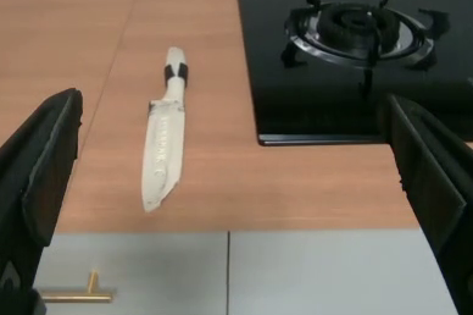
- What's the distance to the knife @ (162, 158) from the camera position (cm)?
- Approx. 39.8 cm
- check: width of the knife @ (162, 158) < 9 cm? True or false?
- True
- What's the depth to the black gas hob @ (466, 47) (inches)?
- Approx. 22.4 in
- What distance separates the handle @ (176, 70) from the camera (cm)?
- Approx. 50.3 cm
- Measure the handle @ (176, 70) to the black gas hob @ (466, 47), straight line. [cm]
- Approx. 42.2 cm
